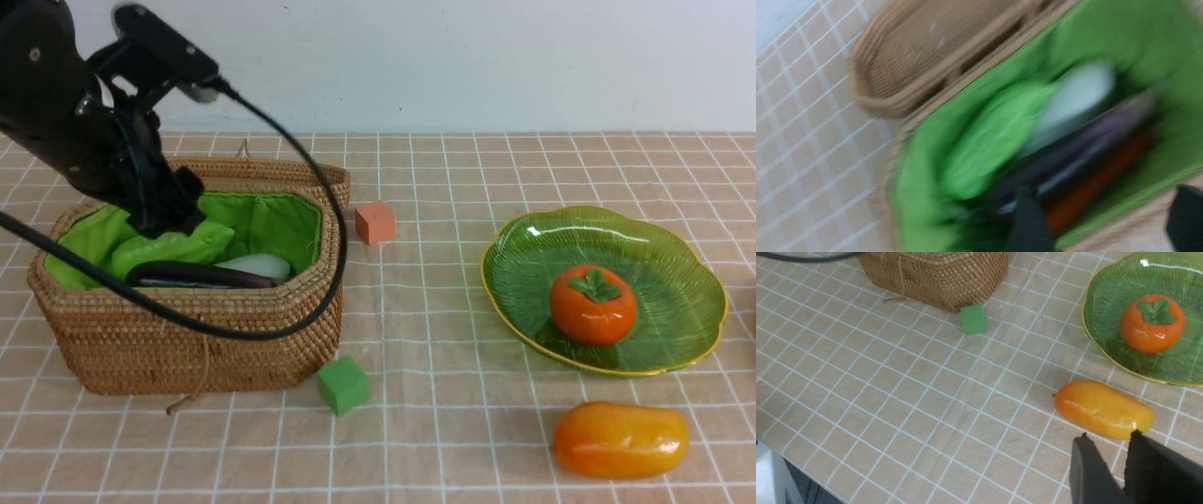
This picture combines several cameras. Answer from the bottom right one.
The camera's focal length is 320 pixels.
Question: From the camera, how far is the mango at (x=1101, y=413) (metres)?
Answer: 0.394 m

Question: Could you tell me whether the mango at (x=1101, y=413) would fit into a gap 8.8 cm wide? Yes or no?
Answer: yes

